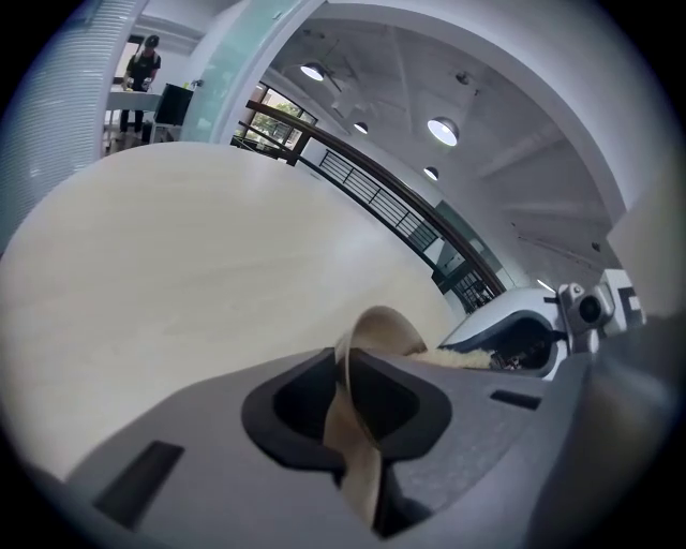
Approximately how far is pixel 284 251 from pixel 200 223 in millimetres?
119

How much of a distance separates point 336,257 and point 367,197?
15.950 ft

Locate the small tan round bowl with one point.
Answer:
(383, 325)

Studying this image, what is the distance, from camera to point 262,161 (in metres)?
0.433

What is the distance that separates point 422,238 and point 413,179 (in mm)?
1741

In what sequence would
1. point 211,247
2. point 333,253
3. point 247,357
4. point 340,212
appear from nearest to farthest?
point 247,357 → point 211,247 → point 333,253 → point 340,212

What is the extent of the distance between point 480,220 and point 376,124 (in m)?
3.887

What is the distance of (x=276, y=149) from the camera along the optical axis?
10.880 feet

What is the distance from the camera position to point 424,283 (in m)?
0.493

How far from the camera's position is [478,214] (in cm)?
353.3

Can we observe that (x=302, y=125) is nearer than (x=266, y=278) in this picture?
No

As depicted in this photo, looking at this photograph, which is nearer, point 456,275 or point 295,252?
point 295,252

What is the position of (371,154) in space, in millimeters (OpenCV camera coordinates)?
(866, -3279, 3919)

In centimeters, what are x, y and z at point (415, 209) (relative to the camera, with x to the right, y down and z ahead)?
(39.0, -32.4, 76.9)

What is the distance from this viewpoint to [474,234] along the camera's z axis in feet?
12.573

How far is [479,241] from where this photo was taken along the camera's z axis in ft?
12.629

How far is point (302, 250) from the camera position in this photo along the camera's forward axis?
0.816 ft

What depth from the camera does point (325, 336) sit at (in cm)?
16.7
